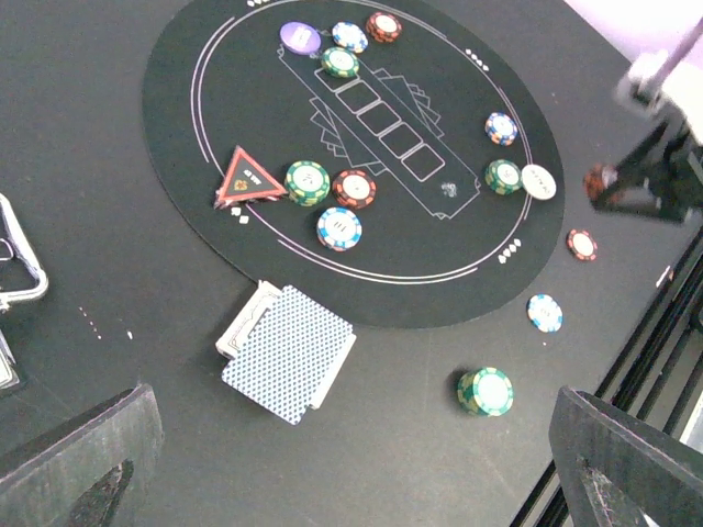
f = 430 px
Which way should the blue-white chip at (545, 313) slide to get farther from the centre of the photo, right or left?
right
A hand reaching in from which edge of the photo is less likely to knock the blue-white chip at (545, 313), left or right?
left
